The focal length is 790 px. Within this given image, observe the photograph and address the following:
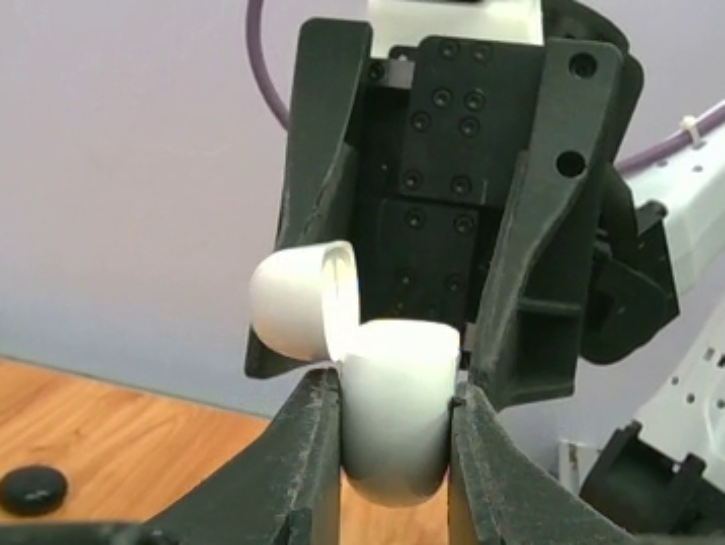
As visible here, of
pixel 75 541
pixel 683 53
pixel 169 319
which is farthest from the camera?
pixel 169 319

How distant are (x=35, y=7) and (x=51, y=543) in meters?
0.904

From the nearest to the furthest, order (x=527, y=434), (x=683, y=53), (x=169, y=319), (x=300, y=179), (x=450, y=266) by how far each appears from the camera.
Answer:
(x=300, y=179), (x=450, y=266), (x=683, y=53), (x=527, y=434), (x=169, y=319)

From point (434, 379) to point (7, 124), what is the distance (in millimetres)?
859

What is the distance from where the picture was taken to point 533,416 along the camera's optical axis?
824 millimetres

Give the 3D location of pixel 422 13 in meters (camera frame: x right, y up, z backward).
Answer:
(0.020, 0.084, -0.260)

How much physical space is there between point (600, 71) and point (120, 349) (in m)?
0.781

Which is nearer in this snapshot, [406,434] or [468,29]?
[406,434]

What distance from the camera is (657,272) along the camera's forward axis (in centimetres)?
35.9

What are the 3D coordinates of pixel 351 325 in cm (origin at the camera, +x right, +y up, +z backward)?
(-0.2, -1.0, -14.5)

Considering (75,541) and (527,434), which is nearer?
(75,541)

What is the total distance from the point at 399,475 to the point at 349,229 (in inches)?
5.86

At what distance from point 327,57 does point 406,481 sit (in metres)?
0.169

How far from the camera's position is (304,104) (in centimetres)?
23.1

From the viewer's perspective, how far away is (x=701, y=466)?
450mm

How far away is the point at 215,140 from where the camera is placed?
82.3 cm

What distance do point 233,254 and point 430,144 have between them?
24.74 inches

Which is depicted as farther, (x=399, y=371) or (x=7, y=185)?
(x=7, y=185)

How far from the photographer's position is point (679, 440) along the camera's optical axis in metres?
0.467

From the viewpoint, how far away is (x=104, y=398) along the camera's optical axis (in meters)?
0.781

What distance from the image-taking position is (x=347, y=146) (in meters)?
0.225

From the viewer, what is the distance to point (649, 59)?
0.705m

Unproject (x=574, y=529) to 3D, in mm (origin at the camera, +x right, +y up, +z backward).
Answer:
(21, -25, -76)
